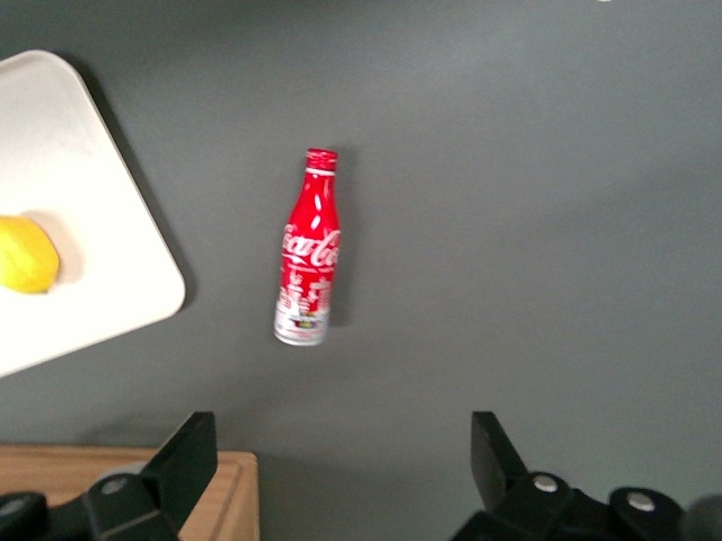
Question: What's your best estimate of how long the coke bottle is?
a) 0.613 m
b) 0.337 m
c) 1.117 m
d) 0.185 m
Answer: d

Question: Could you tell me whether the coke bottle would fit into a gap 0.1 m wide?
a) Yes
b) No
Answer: a

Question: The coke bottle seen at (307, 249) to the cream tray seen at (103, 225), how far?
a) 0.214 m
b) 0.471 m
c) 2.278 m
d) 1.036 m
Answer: a

